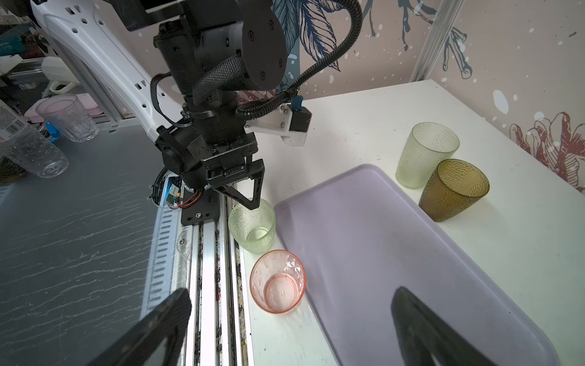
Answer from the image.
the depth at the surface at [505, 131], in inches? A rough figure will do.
Roughly 22 in.
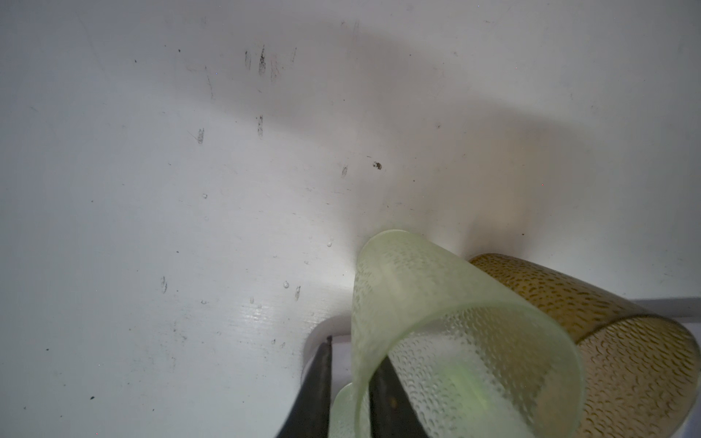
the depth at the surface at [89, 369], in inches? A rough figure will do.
Roughly 8 in.
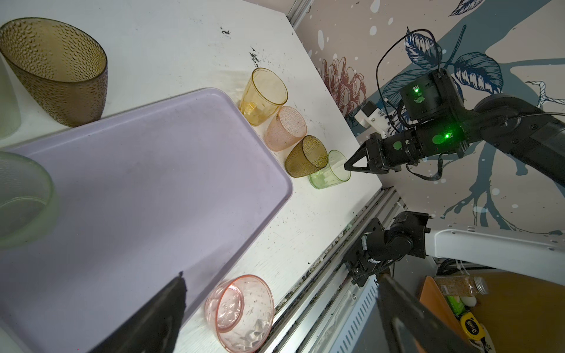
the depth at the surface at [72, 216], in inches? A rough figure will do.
Roughly 9 in.
